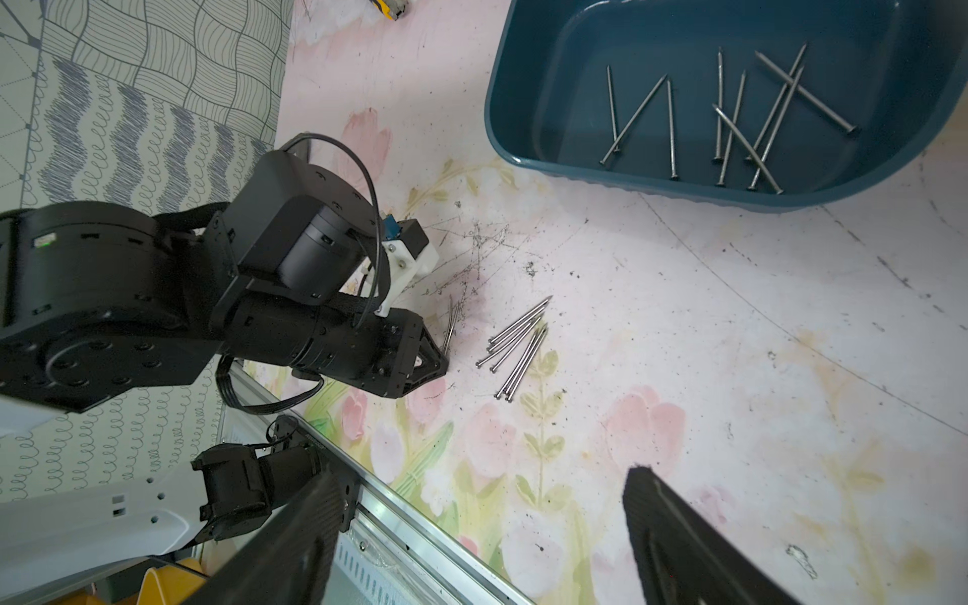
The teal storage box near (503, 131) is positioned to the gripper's right.
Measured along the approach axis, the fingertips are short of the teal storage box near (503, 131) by 24.3 centimeters.
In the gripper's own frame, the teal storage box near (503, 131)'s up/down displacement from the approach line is 7.6 centimeters up.
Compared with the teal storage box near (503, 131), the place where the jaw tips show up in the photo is lower.
